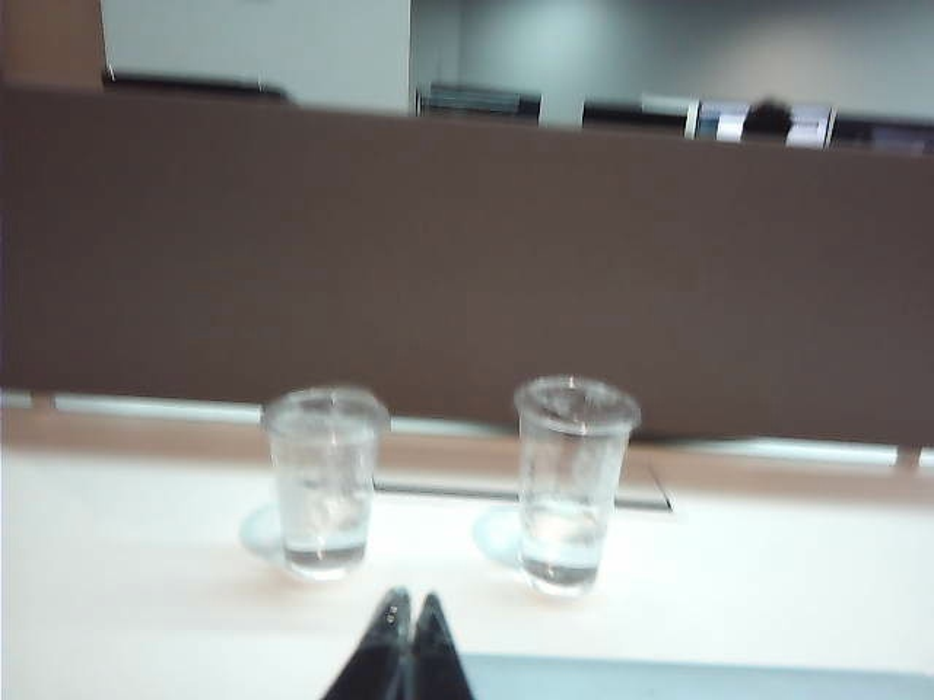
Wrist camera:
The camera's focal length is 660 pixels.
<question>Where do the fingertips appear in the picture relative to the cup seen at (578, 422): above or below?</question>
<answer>below</answer>
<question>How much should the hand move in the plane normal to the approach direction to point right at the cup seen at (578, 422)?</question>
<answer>77 millimeters right / 195 millimeters down</answer>
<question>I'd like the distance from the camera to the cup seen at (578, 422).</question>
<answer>475 millimeters</answer>
